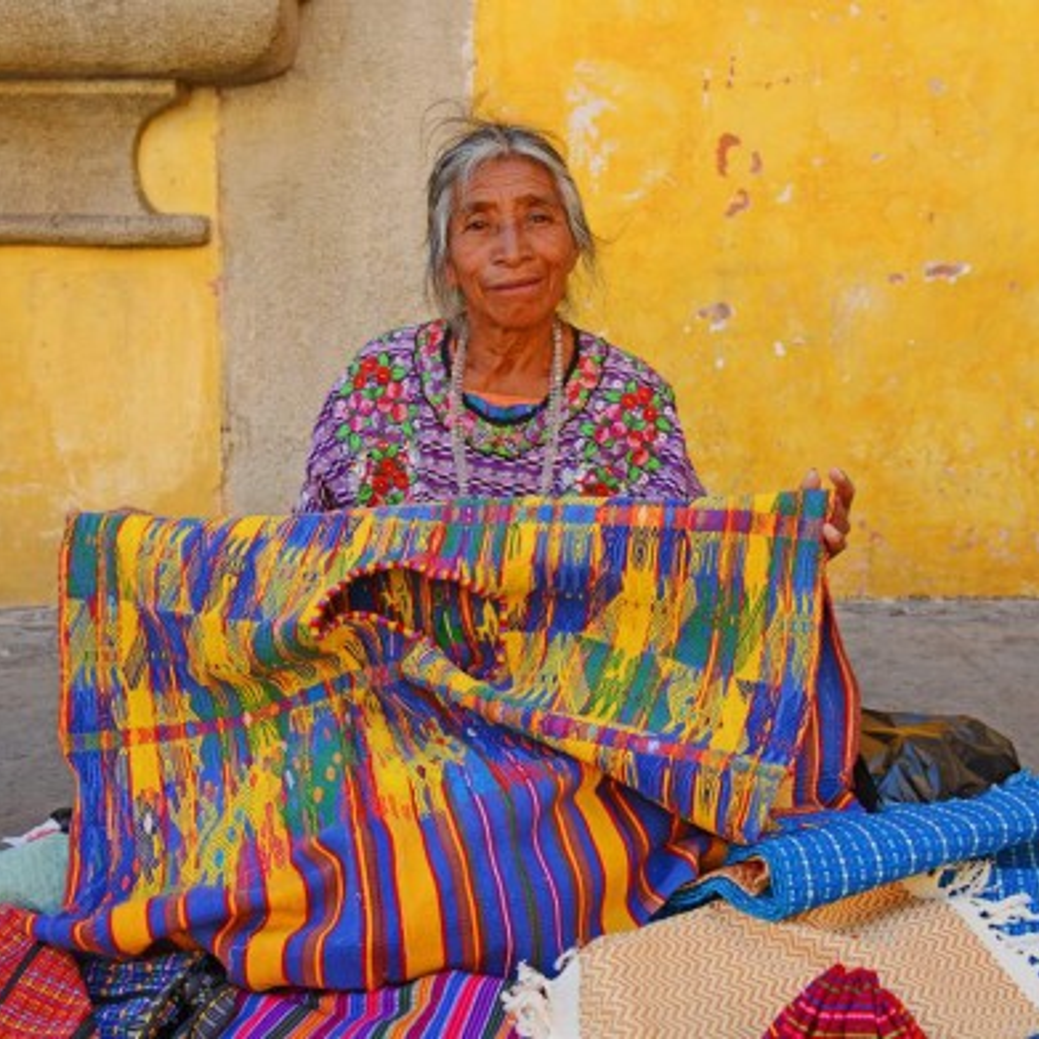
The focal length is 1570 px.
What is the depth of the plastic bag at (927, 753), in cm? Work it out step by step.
Endpoints: (858, 757), (1021, 769)
Actual size ≈ 28.0 cm
Apparent size = √((1021 - 858)² + (769 - 757)²) = 163 px
Depth = focal length · actual size / apparent size = 1570 · 28.0 / 163 = 269.7 cm
